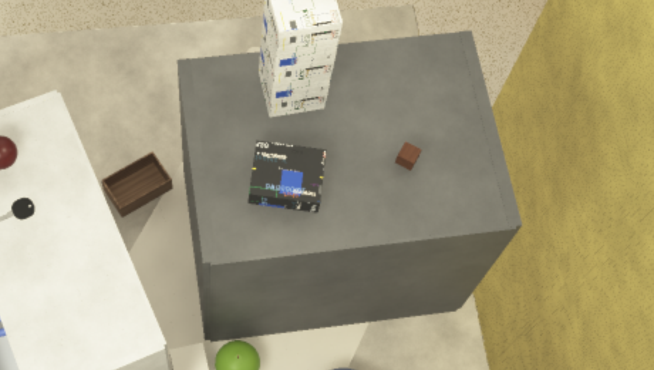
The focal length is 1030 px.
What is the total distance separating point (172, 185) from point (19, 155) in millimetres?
422

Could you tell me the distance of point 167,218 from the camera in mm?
1572

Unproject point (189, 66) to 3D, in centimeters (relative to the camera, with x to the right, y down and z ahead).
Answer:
(-17.5, -15.1, 130.3)

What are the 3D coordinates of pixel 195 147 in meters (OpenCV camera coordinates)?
(-0.162, -0.046, 1.258)

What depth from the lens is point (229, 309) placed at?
4.489 feet

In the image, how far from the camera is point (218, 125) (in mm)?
1273

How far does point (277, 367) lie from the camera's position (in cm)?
149.5

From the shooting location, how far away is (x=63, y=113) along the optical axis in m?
1.222

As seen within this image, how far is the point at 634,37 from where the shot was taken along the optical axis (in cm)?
153.8

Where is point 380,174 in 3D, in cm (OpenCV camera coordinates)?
(6.5, -1.3, 126.9)

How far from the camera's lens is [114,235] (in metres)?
1.166

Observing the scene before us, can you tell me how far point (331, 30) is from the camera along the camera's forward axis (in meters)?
1.131

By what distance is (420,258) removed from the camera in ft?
4.268

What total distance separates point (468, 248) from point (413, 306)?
0.759ft
